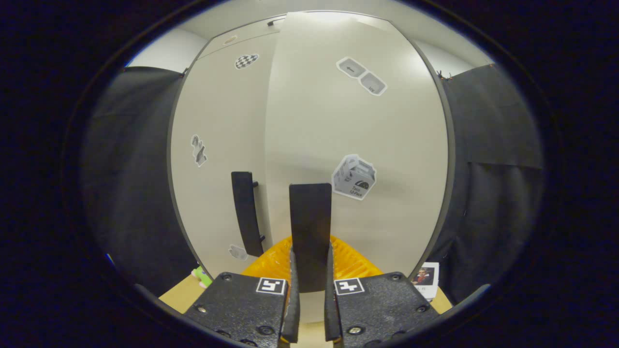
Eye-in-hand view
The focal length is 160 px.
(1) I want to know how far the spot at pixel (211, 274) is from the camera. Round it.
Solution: 29 cm
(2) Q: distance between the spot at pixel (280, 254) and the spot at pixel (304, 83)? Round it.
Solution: 21 cm
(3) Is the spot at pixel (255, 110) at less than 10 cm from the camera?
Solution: no
